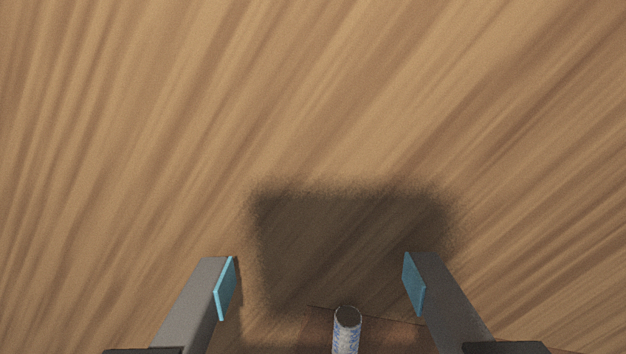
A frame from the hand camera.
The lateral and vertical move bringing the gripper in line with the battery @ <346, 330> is 0.6 inches right and 1.3 inches down.
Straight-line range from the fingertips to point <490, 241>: 3.3 inches.
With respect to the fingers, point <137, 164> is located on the left.
